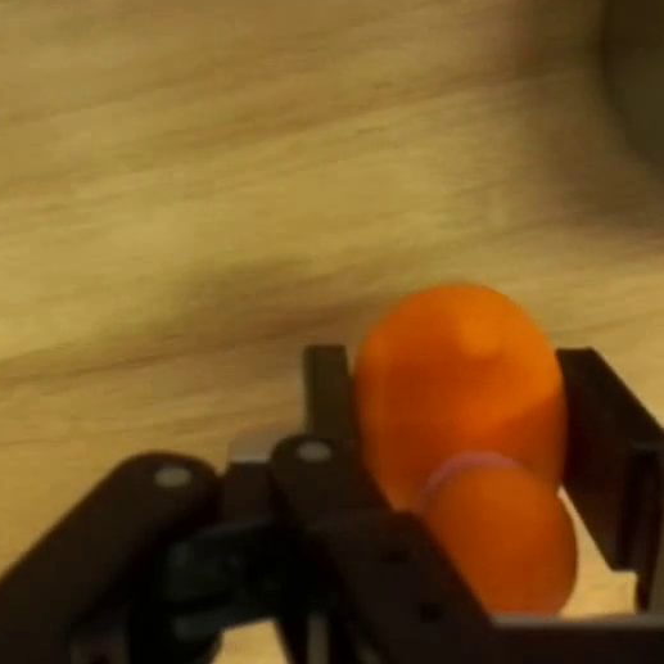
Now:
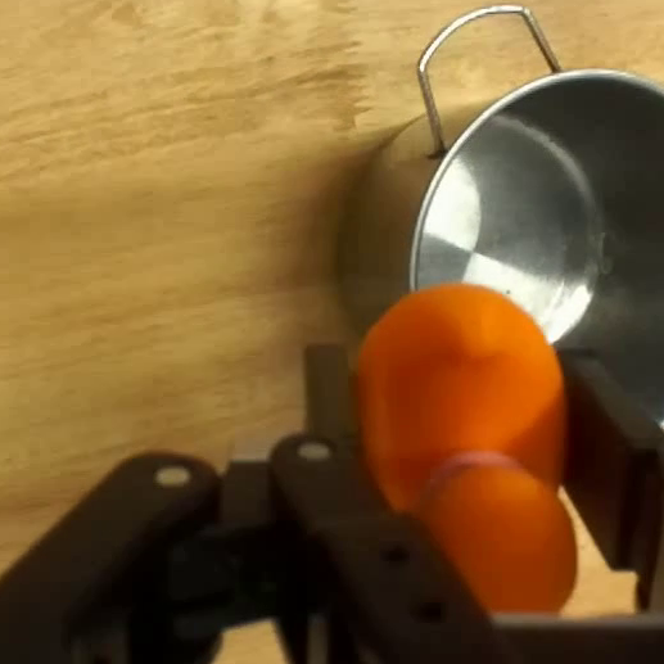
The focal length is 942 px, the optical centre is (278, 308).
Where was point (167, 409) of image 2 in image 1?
[380, 231]
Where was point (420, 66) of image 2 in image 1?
out of view
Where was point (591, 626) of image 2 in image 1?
on the gripper
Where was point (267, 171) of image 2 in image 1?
out of view
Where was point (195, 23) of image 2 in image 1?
out of view
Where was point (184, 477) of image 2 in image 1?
on the gripper
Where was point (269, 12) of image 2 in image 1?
out of view
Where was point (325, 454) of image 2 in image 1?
on the gripper
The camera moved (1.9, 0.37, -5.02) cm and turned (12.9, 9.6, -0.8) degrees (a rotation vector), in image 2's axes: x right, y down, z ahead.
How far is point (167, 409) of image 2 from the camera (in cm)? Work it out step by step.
Match in image 1: (380, 231)
Lens distortion: small
With the camera's turn undone = (380, 231) rotated by (-12.9, -9.6, 0.8) degrees = (221, 445)
Disparity in x = 221 - 167 = 54 px
Pixels from centre = 221 - 278 = -57 px
Depth = (focal length * move right - pixels from centre * move ahead) / disparity = (942 * 1.9 - (-57) * (-5.02)) / 54 = (1789.8 - 286.14) / 54 = 1503.66 / 54 = 27.8 cm
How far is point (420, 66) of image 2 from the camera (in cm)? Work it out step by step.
Match in image 1: out of view, so can't triangulate
Estimated depth: about 28.4 cm
